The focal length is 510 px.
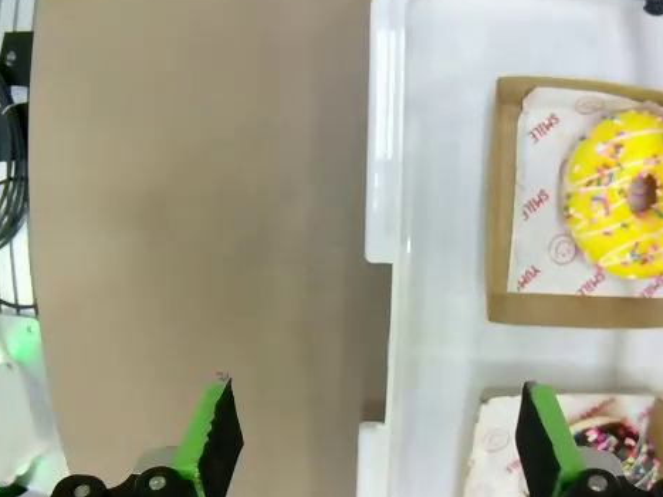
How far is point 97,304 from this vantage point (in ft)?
1.086

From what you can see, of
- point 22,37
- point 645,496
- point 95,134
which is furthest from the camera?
point 22,37

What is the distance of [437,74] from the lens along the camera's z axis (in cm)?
27.3

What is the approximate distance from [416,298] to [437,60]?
138mm

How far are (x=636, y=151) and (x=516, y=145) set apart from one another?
0.069 m

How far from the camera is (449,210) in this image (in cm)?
28.6

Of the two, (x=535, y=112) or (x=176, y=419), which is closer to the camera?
(x=535, y=112)

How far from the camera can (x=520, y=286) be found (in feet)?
0.946

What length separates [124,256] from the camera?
1.058 ft

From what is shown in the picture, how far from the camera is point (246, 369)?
32.4cm

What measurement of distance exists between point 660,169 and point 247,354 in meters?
0.271

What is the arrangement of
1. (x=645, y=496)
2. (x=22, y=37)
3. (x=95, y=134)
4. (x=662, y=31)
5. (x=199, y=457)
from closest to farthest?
(x=645, y=496) < (x=199, y=457) < (x=662, y=31) < (x=95, y=134) < (x=22, y=37)

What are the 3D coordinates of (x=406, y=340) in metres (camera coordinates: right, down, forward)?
(0.045, 0.054, 0.301)

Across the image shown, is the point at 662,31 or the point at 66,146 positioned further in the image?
the point at 66,146

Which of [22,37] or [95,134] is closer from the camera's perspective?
[95,134]

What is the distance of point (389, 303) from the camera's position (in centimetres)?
30.5

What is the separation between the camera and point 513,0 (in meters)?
0.257

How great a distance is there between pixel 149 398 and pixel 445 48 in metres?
0.297

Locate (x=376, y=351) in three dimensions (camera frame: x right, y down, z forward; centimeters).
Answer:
(2.8, 6.3, 31.1)

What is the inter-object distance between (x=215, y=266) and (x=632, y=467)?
292mm

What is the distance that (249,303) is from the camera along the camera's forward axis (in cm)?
31.6

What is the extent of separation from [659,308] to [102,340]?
1.204 ft

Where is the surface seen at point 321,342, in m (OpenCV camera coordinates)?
(-0.006, 0.058, 0.315)
